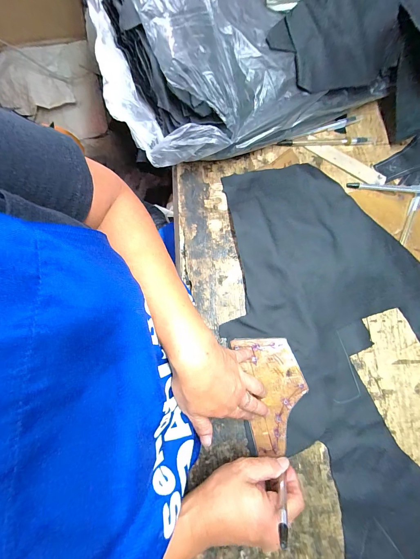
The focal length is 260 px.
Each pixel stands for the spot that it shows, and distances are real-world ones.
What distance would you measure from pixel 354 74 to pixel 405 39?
0.212 feet

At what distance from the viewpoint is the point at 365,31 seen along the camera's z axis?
0.33 metres

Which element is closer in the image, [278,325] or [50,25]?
[278,325]

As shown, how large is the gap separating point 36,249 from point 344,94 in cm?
43.0

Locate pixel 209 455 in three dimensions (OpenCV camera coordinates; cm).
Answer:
(0.0, 22.1, 32.8)

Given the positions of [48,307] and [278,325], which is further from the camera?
[278,325]

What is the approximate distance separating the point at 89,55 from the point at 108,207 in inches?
39.23

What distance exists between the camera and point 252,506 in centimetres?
23.5

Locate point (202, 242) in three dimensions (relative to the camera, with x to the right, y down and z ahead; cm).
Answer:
(-1.0, -5.4, 38.0)

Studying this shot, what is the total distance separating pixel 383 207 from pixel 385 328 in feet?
0.58

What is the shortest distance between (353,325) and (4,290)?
374 mm

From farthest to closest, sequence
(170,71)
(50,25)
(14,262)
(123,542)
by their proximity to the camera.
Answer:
(50,25)
(170,71)
(123,542)
(14,262)

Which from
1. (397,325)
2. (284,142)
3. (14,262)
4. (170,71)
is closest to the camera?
(14,262)

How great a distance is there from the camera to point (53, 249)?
13.8 centimetres

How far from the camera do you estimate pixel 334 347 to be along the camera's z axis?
34.7 centimetres

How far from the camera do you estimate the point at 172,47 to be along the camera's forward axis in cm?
30.7

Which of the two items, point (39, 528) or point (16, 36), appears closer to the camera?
point (39, 528)

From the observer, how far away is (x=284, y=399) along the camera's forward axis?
0.33 metres

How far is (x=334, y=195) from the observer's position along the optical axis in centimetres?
37.7

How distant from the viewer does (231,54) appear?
320 millimetres

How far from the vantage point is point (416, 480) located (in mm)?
316

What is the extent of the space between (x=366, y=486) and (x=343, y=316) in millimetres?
203

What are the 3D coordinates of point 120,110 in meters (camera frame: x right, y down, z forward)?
(-0.130, -0.246, 0.380)
